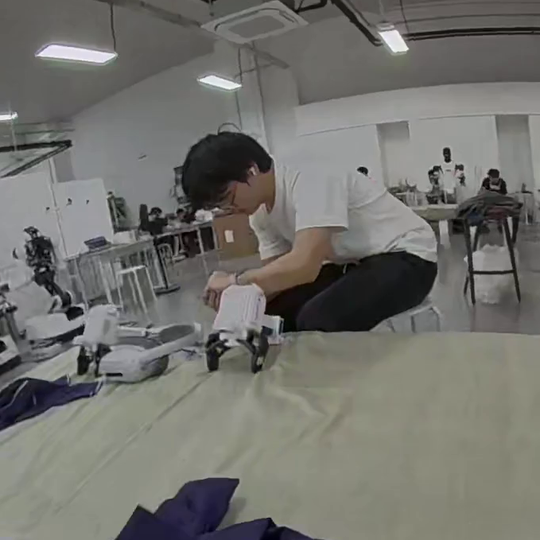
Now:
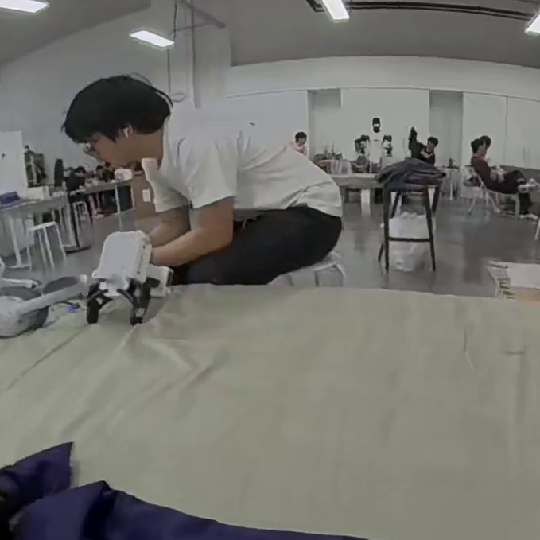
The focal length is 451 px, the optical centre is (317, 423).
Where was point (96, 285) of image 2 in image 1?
[216, 335]
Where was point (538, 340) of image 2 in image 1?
out of view
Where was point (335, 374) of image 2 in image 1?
[454, 419]
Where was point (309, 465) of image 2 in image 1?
[444, 503]
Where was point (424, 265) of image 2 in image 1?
[509, 296]
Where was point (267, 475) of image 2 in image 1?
[408, 513]
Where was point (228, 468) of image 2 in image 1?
[373, 507]
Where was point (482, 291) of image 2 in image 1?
out of view
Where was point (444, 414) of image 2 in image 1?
out of view
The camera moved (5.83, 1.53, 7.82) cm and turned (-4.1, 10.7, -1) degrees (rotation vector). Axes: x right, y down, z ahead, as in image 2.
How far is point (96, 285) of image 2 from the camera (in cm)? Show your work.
Match in image 1: (216, 335)
Lens distortion: too large to triangulate
Depth: about 89.7 cm
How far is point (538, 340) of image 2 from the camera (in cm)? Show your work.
Match in image 1: out of view, so can't triangulate
Depth: about 74.8 cm
